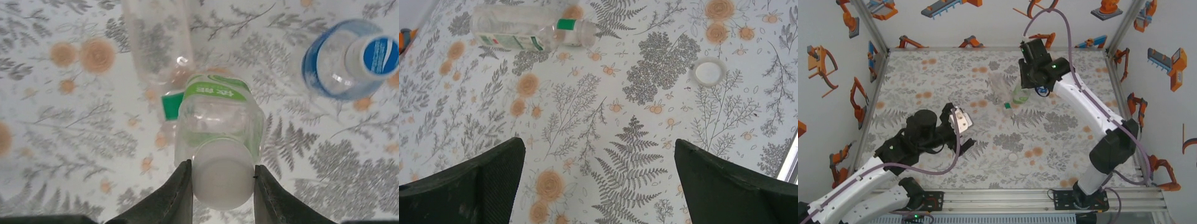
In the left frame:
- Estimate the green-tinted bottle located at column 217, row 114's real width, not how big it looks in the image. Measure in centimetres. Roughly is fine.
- roughly 5 cm
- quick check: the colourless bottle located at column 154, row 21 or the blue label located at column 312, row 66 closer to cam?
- The blue label is nearer.
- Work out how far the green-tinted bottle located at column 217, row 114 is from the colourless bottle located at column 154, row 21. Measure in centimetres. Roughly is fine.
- It's about 22 cm.
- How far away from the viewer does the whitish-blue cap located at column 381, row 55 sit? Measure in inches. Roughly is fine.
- Depth: 7 in.
